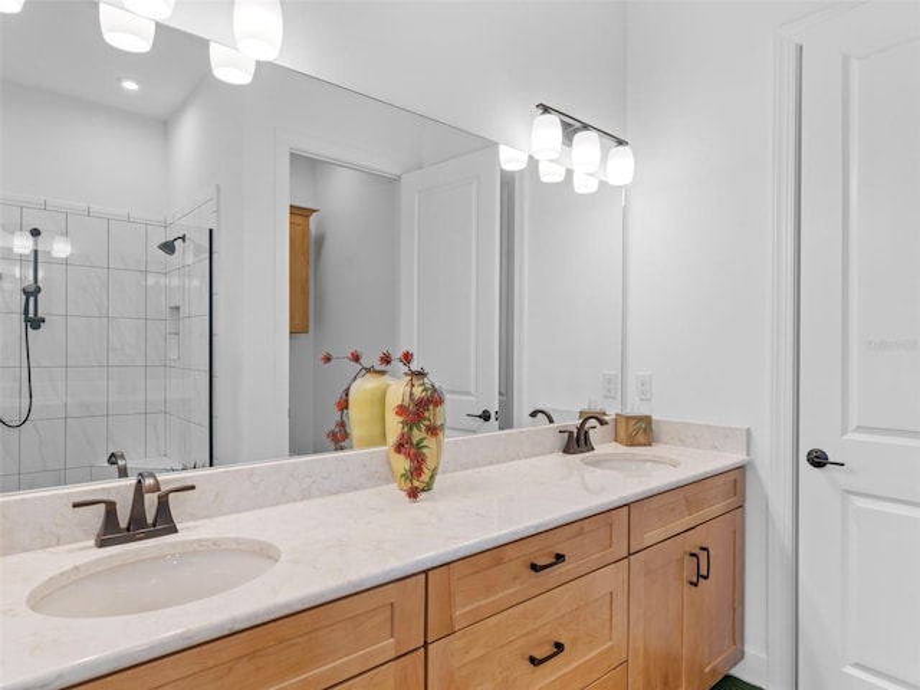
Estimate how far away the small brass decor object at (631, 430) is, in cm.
226.8
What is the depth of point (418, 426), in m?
1.464
